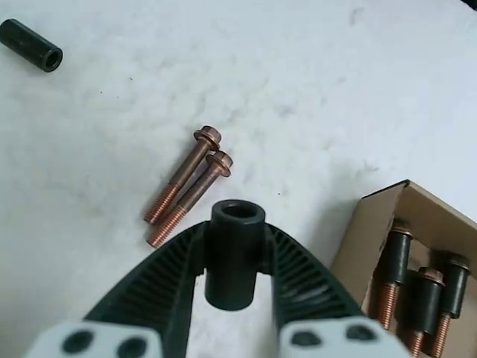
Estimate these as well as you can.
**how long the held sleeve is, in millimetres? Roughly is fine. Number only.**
42

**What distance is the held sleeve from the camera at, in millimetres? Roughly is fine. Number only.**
120

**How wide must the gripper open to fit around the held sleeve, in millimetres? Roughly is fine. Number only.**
22

